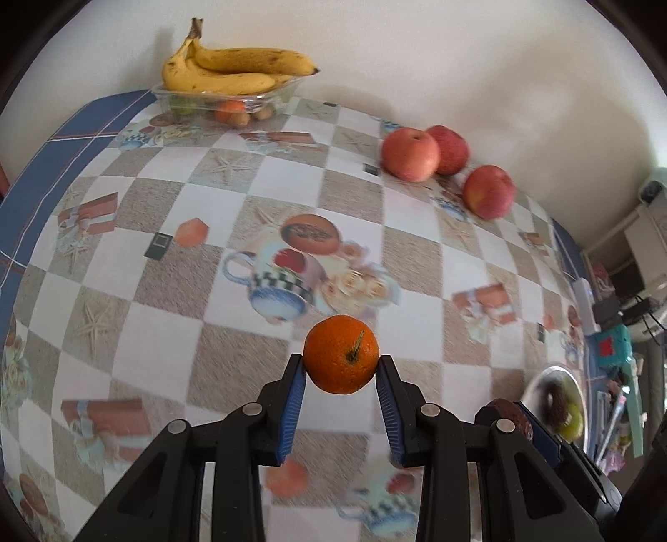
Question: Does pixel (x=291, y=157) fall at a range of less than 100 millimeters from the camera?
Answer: no

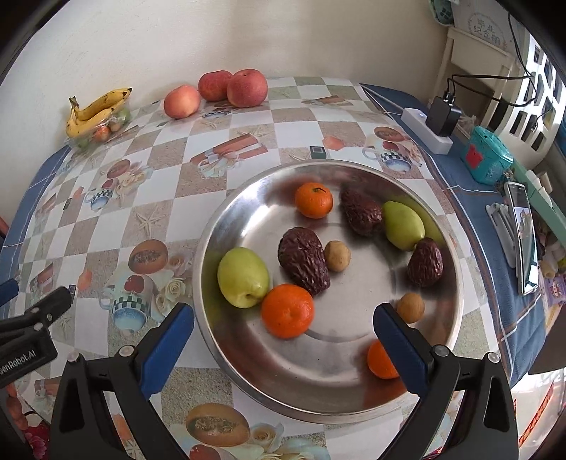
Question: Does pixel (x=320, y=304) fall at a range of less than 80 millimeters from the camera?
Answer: no

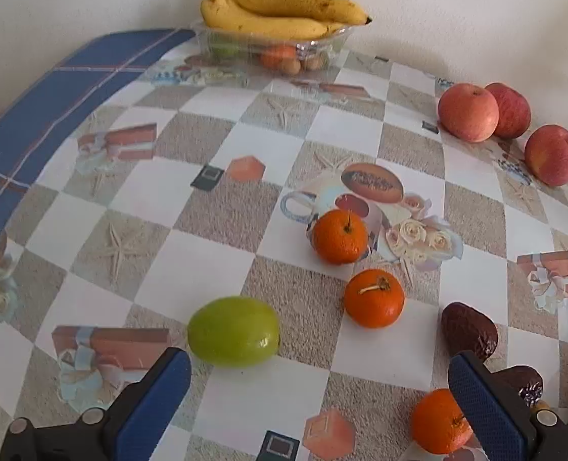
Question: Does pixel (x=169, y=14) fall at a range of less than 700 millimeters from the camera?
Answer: yes

